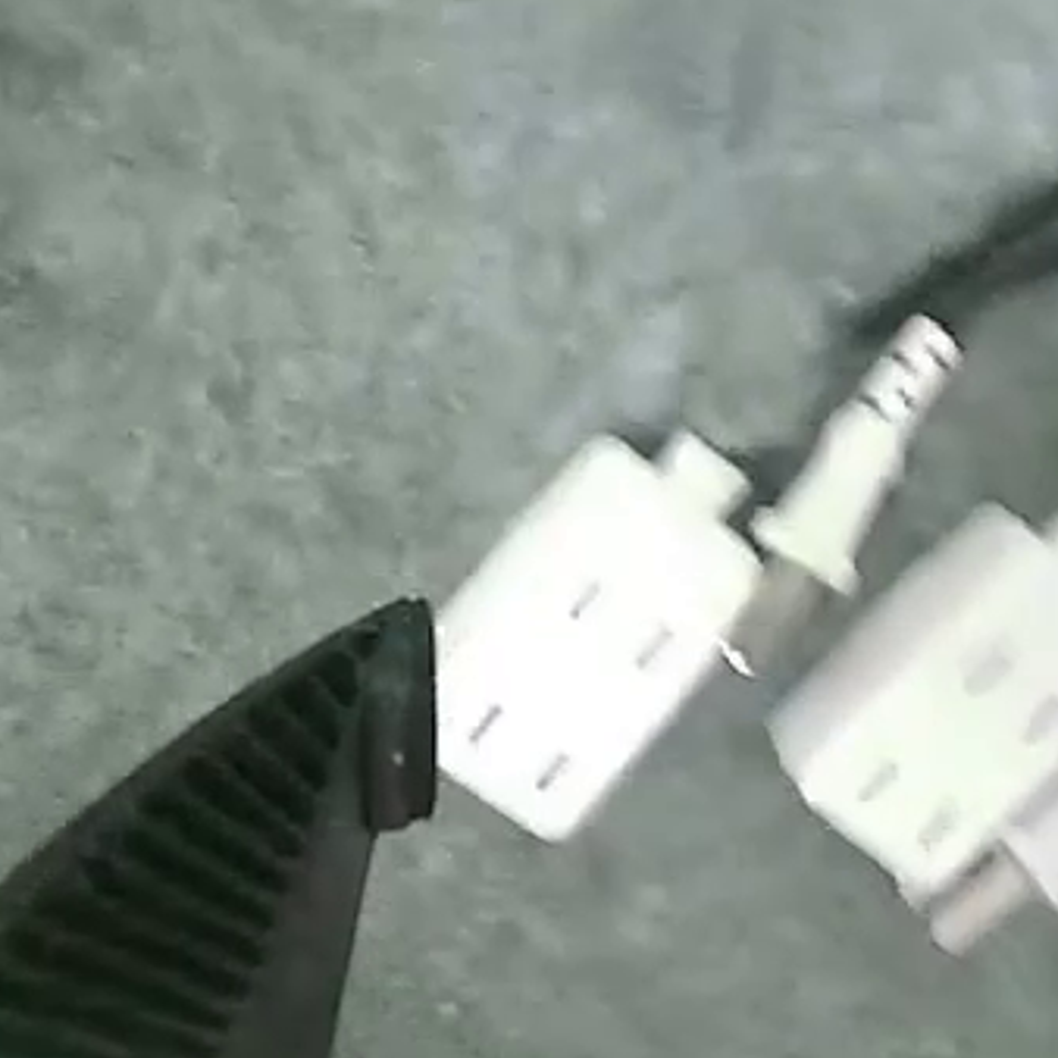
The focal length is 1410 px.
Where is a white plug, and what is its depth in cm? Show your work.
Location: (859, 461)
Edge pixels: (796, 567), (911, 317)
Span in the image = √((911 - 796)² + (567 - 317)²) = 275 px
True span ≈ 3.9 cm
Depth = focal length · true span / span in the image = 1410 · 3.9 / 275 = 20.0 cm
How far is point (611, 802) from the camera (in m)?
0.21
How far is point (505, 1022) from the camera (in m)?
0.22
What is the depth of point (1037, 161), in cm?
19.2
